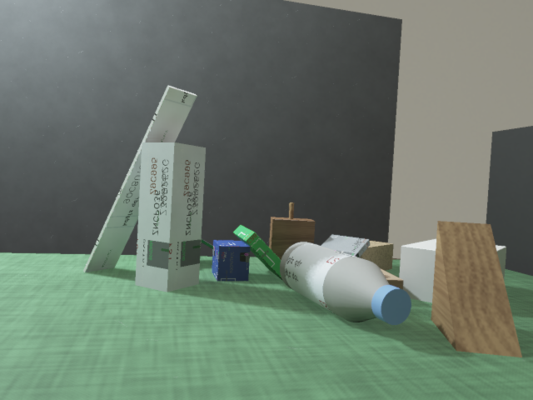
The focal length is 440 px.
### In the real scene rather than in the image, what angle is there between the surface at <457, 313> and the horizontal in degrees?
49

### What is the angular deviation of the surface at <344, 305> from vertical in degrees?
21

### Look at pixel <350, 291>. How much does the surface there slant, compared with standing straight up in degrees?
11

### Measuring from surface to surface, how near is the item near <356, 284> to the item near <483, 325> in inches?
1.4

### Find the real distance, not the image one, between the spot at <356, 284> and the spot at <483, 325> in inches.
4.2

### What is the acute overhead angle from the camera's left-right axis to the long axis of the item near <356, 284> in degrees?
69

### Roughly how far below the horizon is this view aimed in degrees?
2

